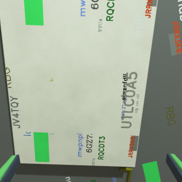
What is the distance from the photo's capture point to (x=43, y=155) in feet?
0.60

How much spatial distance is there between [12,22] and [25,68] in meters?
0.04

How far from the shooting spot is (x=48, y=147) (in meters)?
0.18

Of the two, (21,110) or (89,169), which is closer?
(21,110)

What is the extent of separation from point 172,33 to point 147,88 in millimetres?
60

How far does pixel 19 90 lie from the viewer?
0.528 ft

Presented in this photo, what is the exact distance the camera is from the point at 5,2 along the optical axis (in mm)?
139

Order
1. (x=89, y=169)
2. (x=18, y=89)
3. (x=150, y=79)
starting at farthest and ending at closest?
(x=89, y=169) > (x=150, y=79) > (x=18, y=89)

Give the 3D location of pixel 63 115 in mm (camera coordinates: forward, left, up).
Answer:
(168, 26, -23)

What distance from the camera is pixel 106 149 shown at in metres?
0.18

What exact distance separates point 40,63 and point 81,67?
0.118ft

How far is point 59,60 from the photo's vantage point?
15.3cm

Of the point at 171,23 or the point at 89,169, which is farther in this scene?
the point at 89,169

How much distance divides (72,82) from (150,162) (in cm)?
14.5

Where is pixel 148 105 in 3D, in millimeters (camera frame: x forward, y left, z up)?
(193, -64, -16)

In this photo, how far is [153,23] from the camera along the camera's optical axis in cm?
14.3

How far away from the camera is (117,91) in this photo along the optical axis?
161mm
